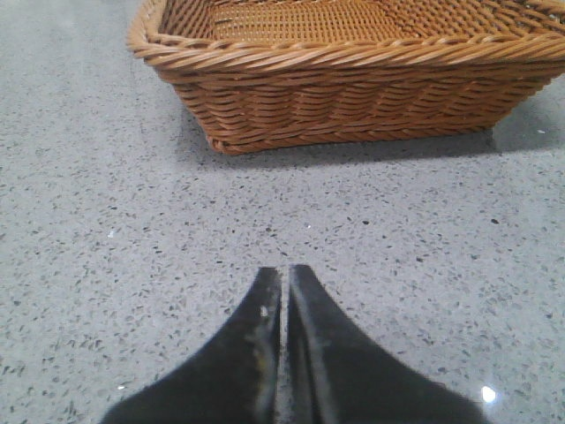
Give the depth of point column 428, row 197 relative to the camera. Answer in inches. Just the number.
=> 8.5
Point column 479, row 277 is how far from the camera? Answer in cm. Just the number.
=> 17.5
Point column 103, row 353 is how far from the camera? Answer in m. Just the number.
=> 0.147
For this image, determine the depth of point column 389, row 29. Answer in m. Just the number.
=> 0.400
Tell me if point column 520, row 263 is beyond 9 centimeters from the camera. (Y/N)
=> Y
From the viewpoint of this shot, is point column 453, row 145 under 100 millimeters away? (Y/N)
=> N
